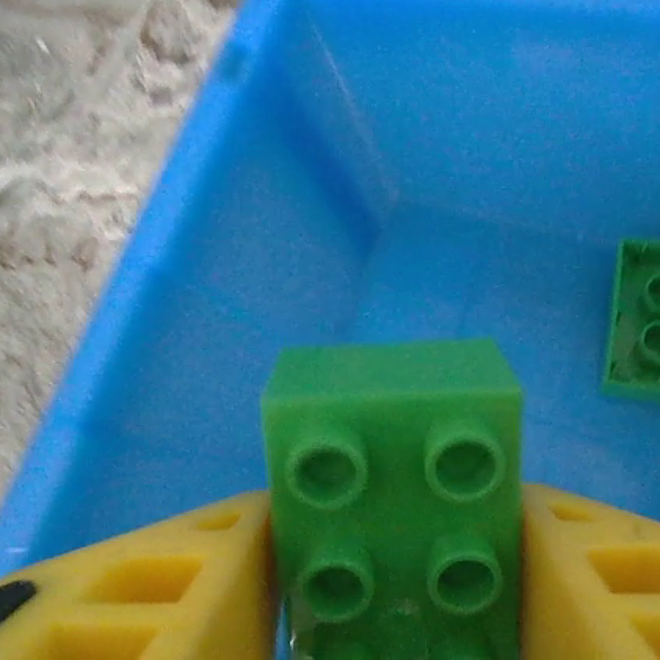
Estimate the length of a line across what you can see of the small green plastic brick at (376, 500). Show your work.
True size ~ 3.1 cm
Endpoints: (271, 500), (521, 500)
Apparent size = 521 - 271 = 250 px
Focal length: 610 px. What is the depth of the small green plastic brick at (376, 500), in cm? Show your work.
Distance = focal length * true size / apparent size = 610 * 3.1 / 250 = 7.6 cm
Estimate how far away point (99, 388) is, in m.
0.123
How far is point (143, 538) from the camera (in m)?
0.074
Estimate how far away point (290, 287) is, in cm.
18.5
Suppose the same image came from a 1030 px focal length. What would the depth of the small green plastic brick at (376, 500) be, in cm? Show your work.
Distance = focal length * true size / apparent size = 1030 * 3.1 / 250 = 12.8 cm
